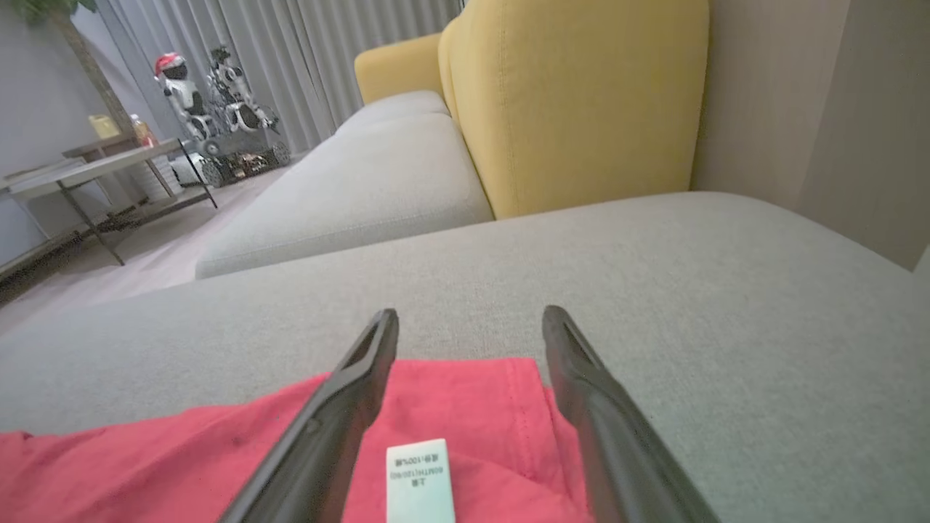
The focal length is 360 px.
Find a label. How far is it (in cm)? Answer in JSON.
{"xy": [419, 480], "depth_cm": 14.1}
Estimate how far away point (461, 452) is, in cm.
16.6
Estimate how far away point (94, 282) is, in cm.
161.9
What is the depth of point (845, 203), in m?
0.41
